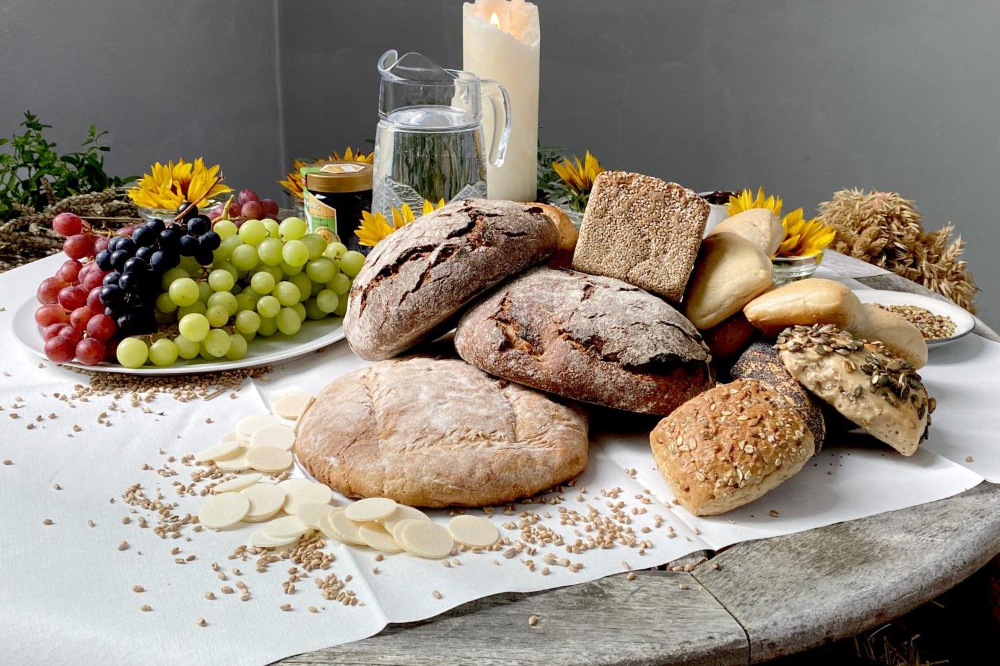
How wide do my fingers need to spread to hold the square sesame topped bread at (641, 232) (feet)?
Approximately 0.3 feet

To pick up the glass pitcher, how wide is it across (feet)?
Approximately 0.5 feet

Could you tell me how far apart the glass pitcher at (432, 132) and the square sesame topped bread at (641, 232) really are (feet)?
Approximately 1.0 feet

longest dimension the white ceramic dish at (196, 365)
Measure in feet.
Approximately 1.1 feet

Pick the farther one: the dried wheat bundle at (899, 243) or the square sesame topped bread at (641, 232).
The dried wheat bundle

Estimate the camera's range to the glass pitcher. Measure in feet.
Approximately 4.6 feet

